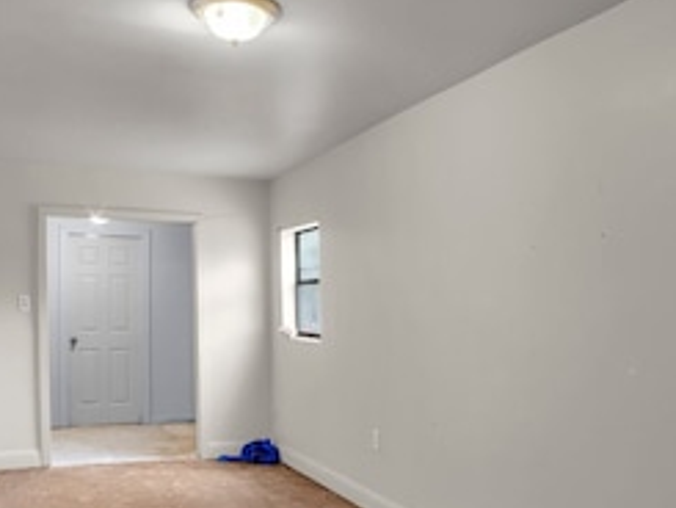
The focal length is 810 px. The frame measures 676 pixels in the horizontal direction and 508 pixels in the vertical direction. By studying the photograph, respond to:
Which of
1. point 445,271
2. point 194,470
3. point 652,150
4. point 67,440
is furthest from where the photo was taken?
point 67,440

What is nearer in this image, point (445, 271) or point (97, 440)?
point (445, 271)

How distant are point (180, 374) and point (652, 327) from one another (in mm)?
6660

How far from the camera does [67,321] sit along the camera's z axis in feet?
26.8

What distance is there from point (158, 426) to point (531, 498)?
576 cm

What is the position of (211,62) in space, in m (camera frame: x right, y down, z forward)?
(-0.53, -0.81, 3.55)

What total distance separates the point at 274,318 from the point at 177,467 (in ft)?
4.48

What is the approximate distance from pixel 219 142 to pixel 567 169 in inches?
106

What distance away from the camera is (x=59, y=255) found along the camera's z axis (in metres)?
8.13

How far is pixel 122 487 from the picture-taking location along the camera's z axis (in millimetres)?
5425

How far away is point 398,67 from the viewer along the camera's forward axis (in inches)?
143

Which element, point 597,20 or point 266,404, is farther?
point 266,404

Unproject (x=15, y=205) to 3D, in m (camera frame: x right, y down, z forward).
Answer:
(-2.32, -0.33, 6.03)

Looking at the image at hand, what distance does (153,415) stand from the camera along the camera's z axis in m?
8.38

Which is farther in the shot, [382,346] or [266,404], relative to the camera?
[266,404]

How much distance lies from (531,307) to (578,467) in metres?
0.66

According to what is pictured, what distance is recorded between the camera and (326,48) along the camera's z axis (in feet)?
11.0

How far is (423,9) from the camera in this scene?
116 inches

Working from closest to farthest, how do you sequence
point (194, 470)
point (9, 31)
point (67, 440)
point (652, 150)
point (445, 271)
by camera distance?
point (652, 150) → point (9, 31) → point (445, 271) → point (194, 470) → point (67, 440)

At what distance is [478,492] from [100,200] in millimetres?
3890

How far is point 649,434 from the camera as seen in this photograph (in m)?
2.59

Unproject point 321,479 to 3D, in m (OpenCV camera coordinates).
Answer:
(-0.10, 1.54, 5.45)

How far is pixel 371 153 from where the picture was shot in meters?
4.77
